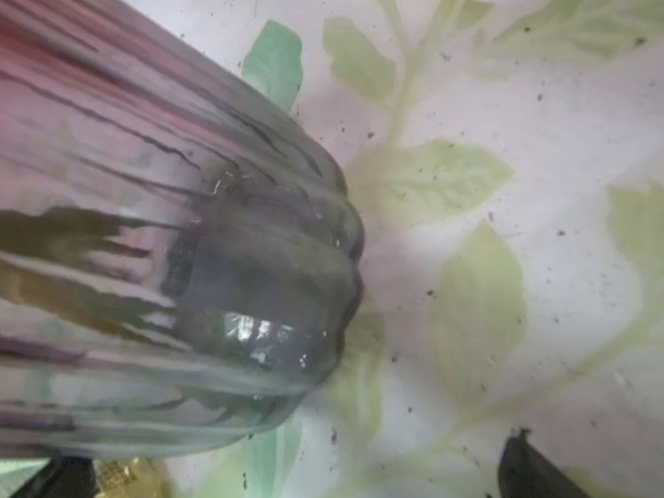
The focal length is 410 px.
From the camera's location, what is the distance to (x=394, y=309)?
0.14m

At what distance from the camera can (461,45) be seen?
0.14m

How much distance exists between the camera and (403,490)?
0.410 feet

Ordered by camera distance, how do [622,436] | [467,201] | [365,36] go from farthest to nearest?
[365,36] > [467,201] > [622,436]

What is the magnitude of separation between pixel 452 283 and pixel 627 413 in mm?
49

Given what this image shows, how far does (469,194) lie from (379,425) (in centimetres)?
7.2

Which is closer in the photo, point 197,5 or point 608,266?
point 608,266

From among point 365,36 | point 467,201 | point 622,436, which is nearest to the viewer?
point 622,436

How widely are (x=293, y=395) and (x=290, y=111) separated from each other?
0.332 feet

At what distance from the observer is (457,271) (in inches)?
5.13

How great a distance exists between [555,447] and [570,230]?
54mm

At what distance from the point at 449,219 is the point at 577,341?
0.04 metres

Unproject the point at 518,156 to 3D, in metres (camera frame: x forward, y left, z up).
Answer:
(0.130, -0.056, 0.027)

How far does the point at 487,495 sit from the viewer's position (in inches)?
4.62

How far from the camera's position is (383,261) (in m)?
0.14

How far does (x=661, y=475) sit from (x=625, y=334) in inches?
1.18

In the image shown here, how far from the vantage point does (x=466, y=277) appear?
0.13m

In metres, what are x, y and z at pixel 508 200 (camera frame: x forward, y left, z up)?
(0.129, -0.053, 0.014)

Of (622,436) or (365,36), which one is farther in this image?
(365,36)

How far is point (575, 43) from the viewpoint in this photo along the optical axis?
13.0 centimetres

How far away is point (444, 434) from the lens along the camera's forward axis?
0.12 meters

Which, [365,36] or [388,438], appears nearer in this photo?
[388,438]

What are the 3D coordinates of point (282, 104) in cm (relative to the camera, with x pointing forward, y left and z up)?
(16.6, 2.1, 5.6)
